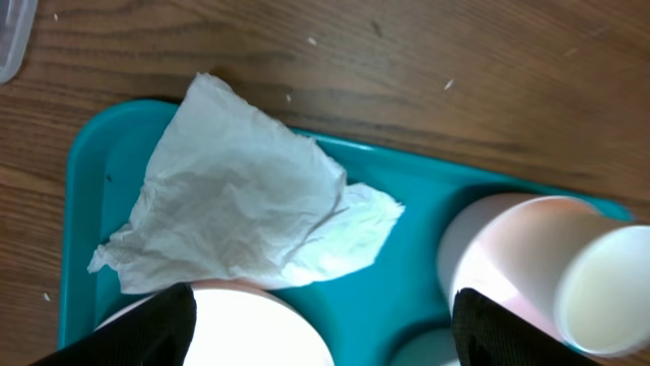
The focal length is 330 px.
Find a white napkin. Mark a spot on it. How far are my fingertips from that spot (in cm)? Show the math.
Where the fingertips would meet: at (323, 300), depth ≈ 9.5 cm
White napkin: at (249, 215), depth ≈ 21.6 cm
Forward = object depth − fingertip depth = 21.6 − 9.5 = 12.1 cm
Right of the fingertips ≈ -4.9 cm
Down from the fingertips ≈ -1.4 cm
Distance = √(forward² + right² + down²) = √(12.1² + (-4.9)² + (-1.4)²) = 13.1 cm
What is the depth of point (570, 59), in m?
0.233
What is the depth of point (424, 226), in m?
0.250
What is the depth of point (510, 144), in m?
0.245
